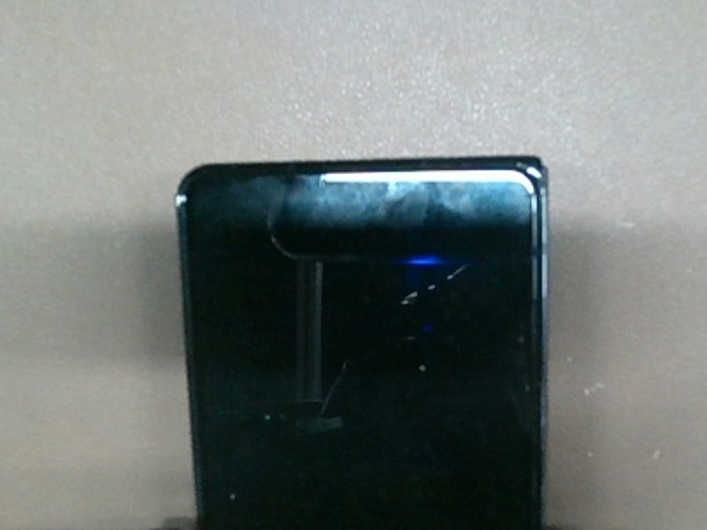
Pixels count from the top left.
What distance separates pixel [151, 48] from the camera, in cm? Reply in plain English.
Close to 14.4 centimeters.
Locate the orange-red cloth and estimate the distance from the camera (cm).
I can't answer that: there isn't an orange-red cloth in the photo.
Estimate the camera's range to pixel [202, 34]. I need it in cm. Reply in plain English.
Looks like 14.3 centimeters.
Give a pixel on a black phone, and its distance along the optical axis in cm.
[362, 409], 13.3 centimeters
